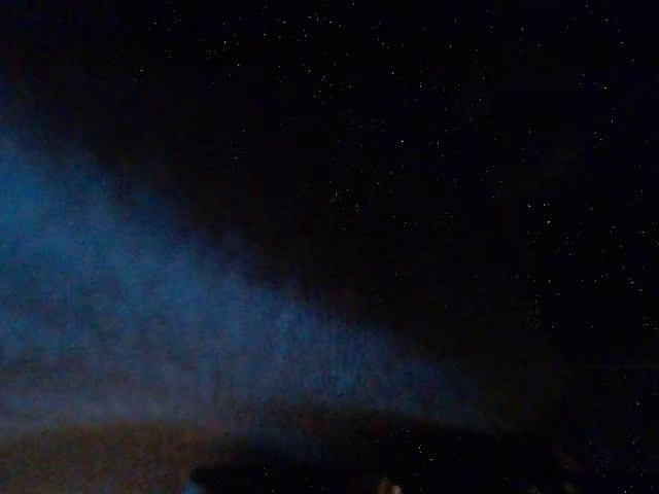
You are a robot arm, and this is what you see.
> Quick one: depth of pixel <18, 92>? Answer in a sentence.
The depth is 67 mm.
> Judge whether pixel <30, 176> lies more than 100 mm away from the camera. Answer yes or no.
no
> How far from the camera would you say pixel <69, 129> is? Tell me briefly.
62 mm.
> What distance is there between pixel <69, 129> and pixel <73, 101>? Tell me briefly.
5 mm
> So how far away from us is pixel <60, 152> in this picture? Tell me briefly.
Around 65 mm.
> What depth does the camera see pixel <87, 153> at? Tell me briefly.
About 65 mm.
> Estimate how far from the lens pixel <73, 101> is. Answer in a sentence.
I'd say 63 mm.
> What's the camera depth reading for pixel <97, 170>? Answer in a sentence.
The depth is 66 mm.
